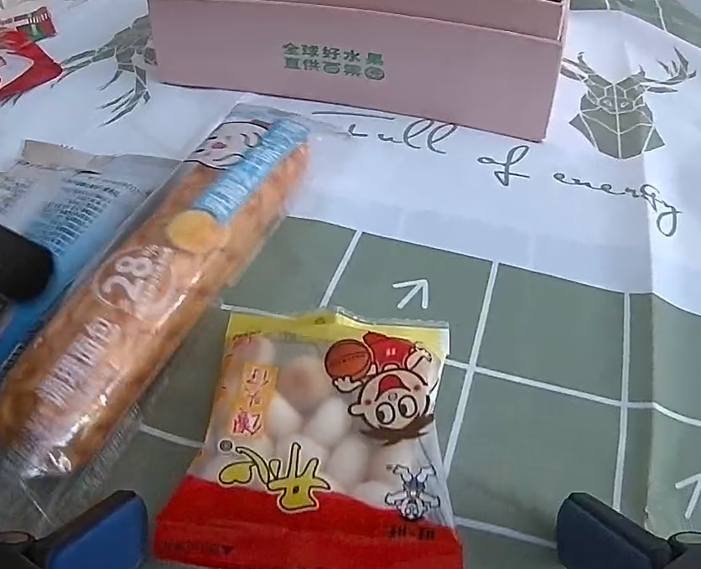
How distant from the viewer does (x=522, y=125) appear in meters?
0.27

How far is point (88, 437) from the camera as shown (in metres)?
0.15

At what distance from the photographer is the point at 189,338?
7.43 inches

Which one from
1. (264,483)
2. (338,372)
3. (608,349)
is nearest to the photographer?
(264,483)

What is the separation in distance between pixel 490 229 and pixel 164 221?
0.12 meters

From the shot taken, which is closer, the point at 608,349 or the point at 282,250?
the point at 608,349

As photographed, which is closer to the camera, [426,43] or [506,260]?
[506,260]

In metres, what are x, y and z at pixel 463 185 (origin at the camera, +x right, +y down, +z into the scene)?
(0.045, -0.040, 0.245)

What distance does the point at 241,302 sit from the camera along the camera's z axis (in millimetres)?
199

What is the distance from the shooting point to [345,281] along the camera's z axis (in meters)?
0.21

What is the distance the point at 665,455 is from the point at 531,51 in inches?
6.65

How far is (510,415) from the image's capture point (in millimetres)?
169

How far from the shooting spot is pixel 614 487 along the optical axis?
15.1cm

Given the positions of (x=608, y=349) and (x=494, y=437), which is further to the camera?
(x=608, y=349)

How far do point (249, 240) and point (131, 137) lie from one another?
11.7cm

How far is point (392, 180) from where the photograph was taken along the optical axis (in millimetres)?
246

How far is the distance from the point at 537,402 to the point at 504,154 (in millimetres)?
128

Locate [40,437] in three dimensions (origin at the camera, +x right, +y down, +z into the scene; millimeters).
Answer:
(-78, 36, 139)

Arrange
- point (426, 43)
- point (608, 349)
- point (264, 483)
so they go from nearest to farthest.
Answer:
1. point (264, 483)
2. point (608, 349)
3. point (426, 43)

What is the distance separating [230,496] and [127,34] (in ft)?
1.11

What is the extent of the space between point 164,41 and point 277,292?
0.18m

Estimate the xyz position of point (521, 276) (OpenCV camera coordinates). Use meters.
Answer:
(0.059, -0.004, 0.209)

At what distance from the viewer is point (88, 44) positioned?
0.37 meters
